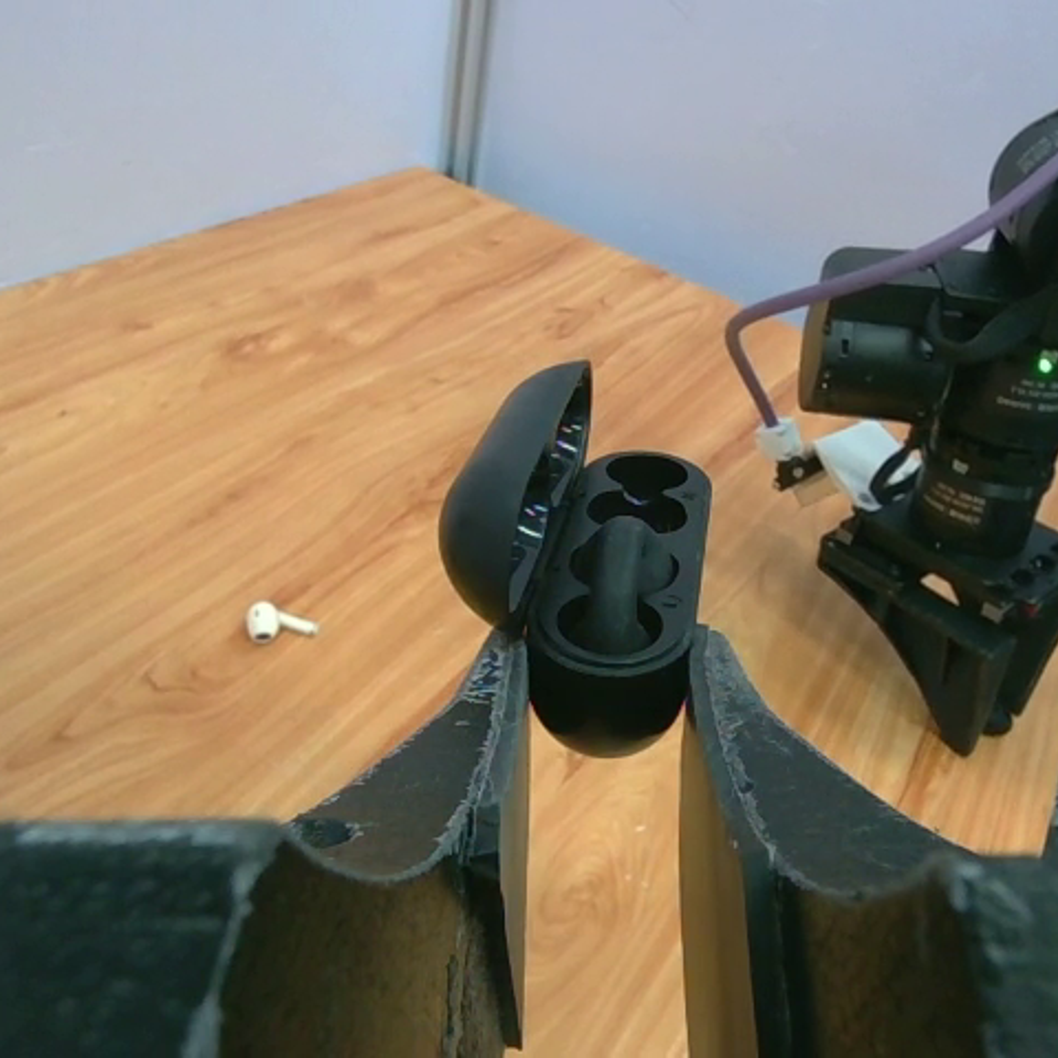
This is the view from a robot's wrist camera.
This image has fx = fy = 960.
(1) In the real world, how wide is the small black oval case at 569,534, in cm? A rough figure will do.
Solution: roughly 4 centimeters
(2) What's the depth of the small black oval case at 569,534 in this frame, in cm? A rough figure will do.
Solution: roughly 14 centimeters
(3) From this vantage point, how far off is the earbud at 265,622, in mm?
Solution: roughly 440 millimeters
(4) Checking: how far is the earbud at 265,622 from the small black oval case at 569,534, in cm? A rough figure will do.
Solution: roughly 34 centimeters
